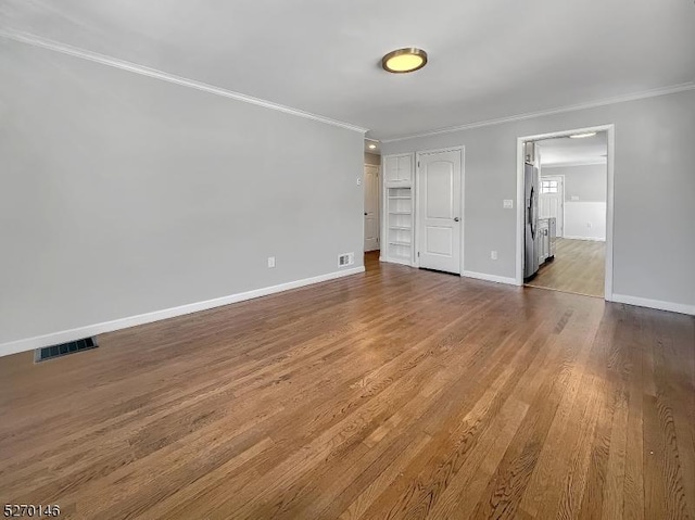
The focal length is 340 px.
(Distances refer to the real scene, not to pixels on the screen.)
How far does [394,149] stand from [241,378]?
17.4ft

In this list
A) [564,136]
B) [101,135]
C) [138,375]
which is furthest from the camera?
[564,136]

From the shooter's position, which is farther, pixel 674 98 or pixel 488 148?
pixel 488 148

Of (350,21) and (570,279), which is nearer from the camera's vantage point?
(350,21)

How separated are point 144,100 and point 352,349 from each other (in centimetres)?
305

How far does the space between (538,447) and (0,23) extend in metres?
4.41

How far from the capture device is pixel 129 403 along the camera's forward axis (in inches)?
81.4

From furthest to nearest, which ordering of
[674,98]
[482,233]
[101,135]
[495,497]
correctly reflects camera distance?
[482,233]
[674,98]
[101,135]
[495,497]

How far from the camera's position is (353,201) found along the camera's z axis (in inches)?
222

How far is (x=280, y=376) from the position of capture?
2373 millimetres

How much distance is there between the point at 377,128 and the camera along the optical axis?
563 cm

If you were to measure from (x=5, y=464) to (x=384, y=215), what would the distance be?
6.03 metres

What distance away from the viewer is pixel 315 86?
145 inches

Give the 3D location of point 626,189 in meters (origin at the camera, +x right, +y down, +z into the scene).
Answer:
(3.28, -0.83, 4.01)

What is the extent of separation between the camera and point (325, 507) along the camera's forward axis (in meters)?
1.34

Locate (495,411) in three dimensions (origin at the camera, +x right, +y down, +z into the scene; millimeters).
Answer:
(843, 865, 1938)

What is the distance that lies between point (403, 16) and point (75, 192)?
3.01 meters

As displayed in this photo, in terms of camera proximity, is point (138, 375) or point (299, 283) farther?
point (299, 283)

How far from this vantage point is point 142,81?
3254 millimetres

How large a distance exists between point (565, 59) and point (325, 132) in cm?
305

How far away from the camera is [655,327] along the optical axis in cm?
328

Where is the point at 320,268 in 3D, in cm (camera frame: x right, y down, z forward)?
(-41, 13, 520)

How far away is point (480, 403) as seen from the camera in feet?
6.65
